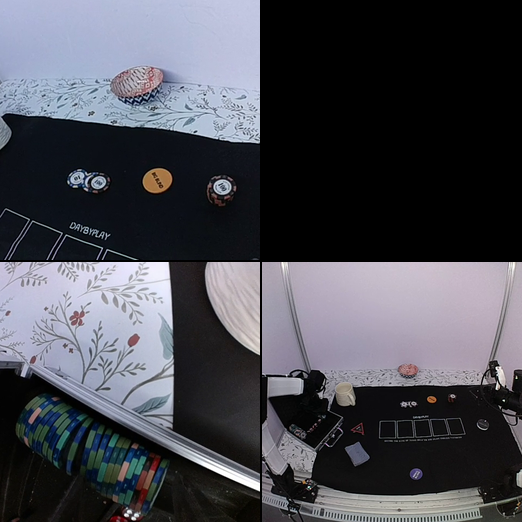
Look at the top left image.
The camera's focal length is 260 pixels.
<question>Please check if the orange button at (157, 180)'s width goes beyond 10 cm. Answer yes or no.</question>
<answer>No</answer>
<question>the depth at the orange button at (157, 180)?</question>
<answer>Estimated at 0.420 m.</answer>
